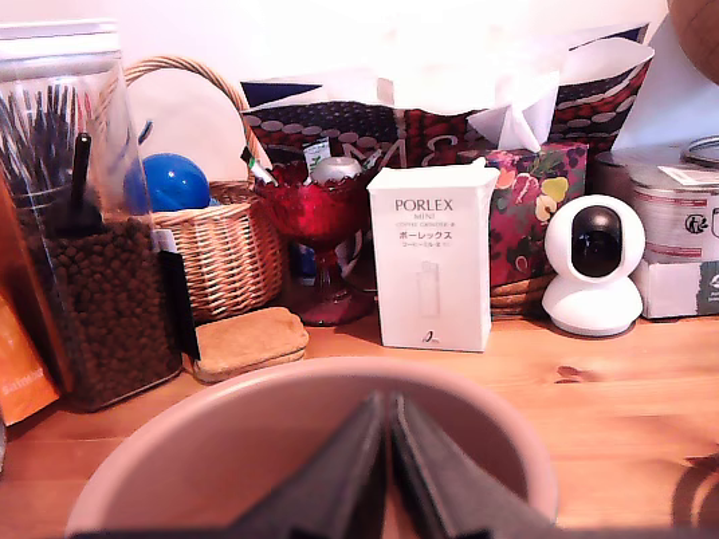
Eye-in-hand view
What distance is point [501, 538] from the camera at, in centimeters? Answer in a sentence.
Relative to the camera, point [501, 538] sits at a depth of 6 centimeters.
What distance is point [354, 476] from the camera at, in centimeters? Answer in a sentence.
Relative to the camera, point [354, 476] sits at a depth of 9 centimeters.
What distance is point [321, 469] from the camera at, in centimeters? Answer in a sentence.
Relative to the camera, point [321, 469] sits at a depth of 10 centimeters.
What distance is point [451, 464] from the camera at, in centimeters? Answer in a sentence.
Relative to the camera, point [451, 464] sits at a depth of 10 centimeters.
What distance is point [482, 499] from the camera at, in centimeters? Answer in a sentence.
Relative to the camera, point [482, 499] sits at a depth of 9 centimeters.
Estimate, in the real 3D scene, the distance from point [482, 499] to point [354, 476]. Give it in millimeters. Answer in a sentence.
In the real scene, point [482, 499] and point [354, 476] are separated by 20 millimeters, point to point.
